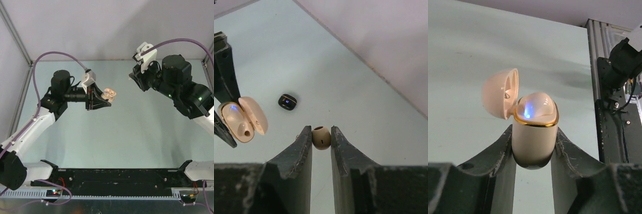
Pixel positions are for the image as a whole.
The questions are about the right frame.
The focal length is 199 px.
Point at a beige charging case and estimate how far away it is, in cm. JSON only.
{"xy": [533, 142], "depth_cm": 9.1}
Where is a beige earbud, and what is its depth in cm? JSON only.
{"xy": [537, 105], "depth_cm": 9.5}
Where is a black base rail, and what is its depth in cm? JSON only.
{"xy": [612, 126], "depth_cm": 50.4}
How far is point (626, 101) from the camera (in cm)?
55.3
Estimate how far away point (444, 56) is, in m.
0.54
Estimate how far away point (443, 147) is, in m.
0.40
